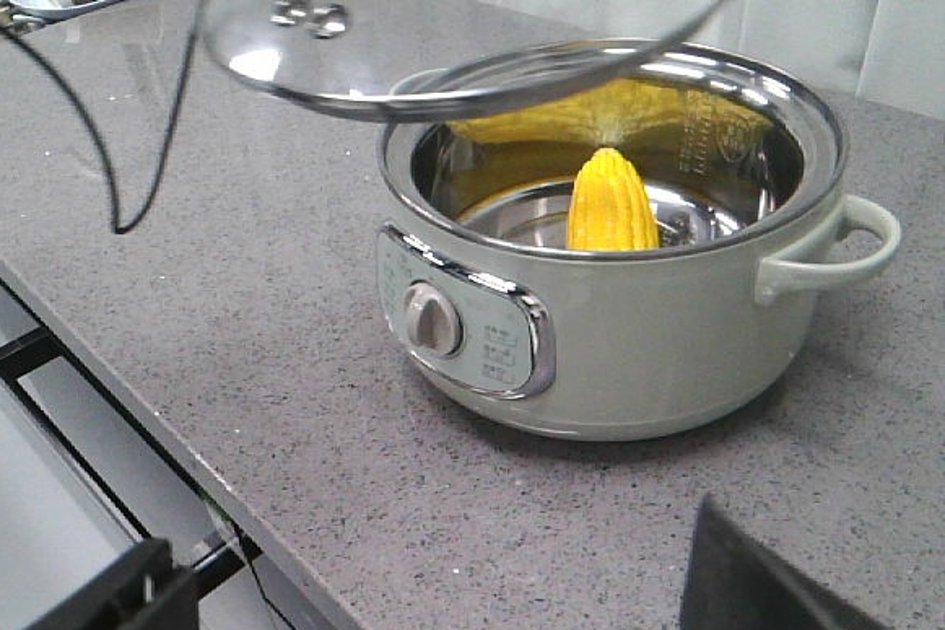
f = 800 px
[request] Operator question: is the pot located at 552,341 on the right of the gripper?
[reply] yes
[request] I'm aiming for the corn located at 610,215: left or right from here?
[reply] right
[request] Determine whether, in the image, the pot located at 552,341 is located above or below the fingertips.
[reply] above
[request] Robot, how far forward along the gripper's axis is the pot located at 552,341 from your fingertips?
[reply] 25.3 cm
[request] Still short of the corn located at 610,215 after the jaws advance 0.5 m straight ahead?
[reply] no
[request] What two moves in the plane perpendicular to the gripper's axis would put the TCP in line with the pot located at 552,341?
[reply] 5.6 cm to the right and 4.5 cm down
